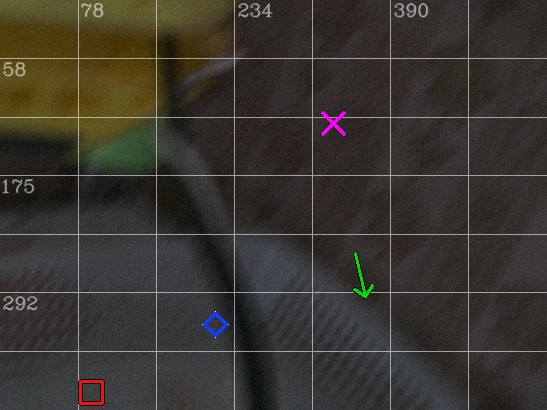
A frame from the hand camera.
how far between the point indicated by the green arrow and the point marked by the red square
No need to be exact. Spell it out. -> Twenty-five centimetres.
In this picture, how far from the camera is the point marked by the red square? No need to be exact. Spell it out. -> Fifty-nine centimetres.
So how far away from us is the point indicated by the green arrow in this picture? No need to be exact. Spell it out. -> Seventy centimetres.
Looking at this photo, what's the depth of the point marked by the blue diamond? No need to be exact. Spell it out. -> Sixty-eight centimetres.
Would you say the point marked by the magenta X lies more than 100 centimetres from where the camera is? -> No.
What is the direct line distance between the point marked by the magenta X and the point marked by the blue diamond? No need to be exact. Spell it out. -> Twenty-one centimetres.
